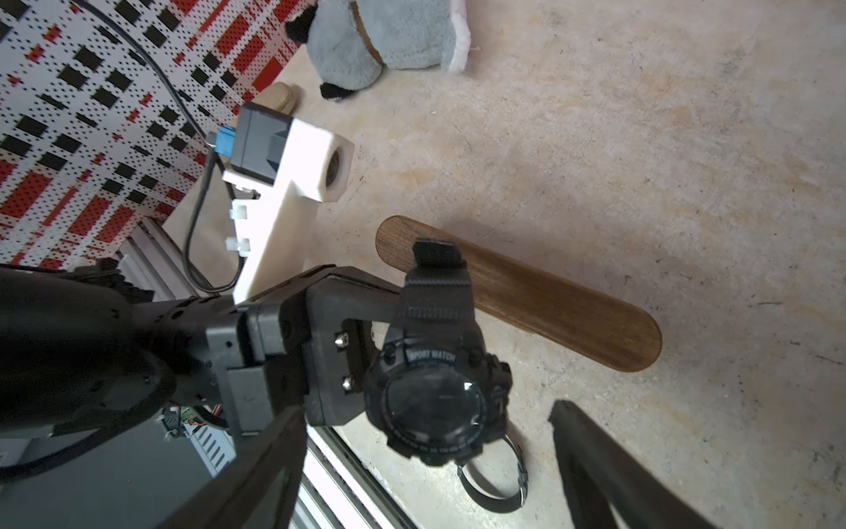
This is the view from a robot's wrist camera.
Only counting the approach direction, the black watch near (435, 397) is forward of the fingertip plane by 7 millimetres.
